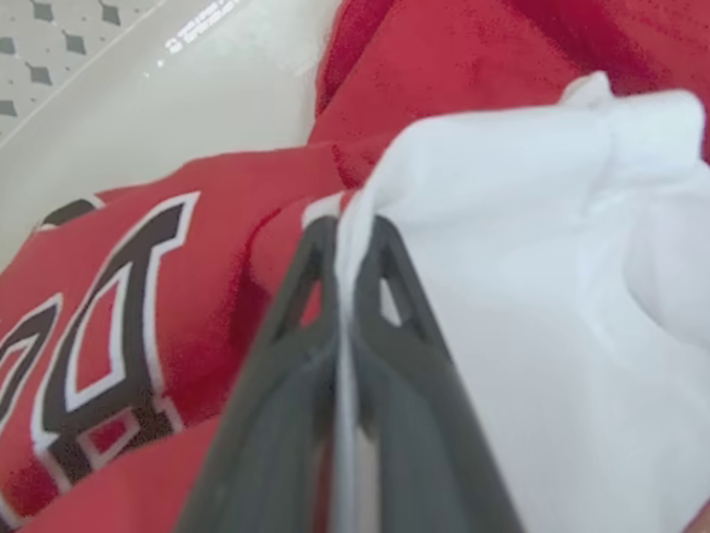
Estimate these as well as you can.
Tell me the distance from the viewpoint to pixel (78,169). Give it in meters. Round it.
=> The camera is 0.20 meters from pixel (78,169).
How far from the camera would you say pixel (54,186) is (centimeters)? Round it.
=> Maybe 20 centimeters.
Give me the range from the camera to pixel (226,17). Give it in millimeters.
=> That's 203 millimeters.
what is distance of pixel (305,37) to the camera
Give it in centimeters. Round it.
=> Pixel (305,37) sits about 21 centimeters away.
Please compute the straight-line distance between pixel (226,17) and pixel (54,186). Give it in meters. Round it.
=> Straight line: 0.07 meters.
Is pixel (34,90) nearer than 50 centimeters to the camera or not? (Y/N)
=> Y
